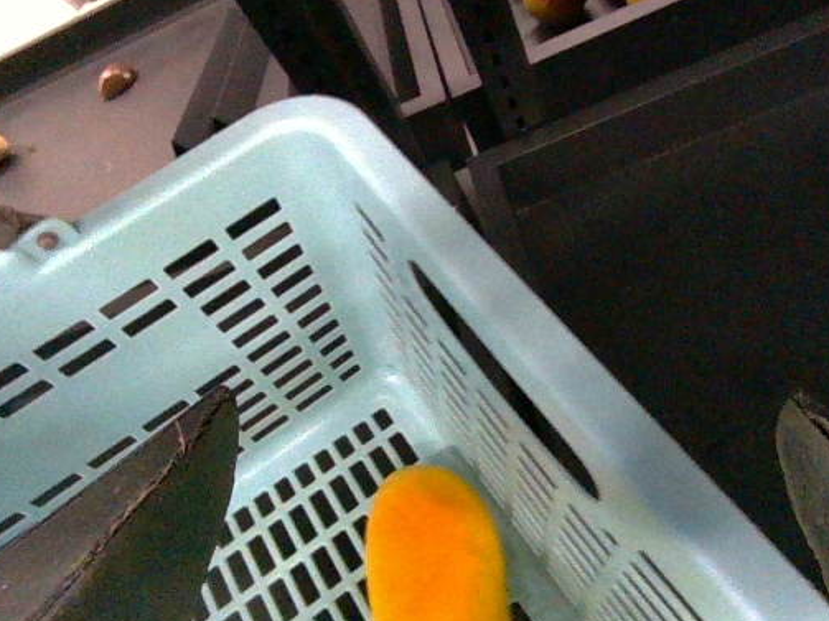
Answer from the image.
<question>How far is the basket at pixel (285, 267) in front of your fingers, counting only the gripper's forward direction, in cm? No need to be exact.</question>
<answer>19 cm</answer>
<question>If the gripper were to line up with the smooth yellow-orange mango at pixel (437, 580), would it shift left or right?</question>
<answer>Left</answer>
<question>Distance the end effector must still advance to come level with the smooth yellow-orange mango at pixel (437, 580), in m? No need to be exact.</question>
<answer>0.11 m</answer>
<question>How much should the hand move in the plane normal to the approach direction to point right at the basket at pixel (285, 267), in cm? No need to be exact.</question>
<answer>9 cm to the left, 9 cm down</answer>
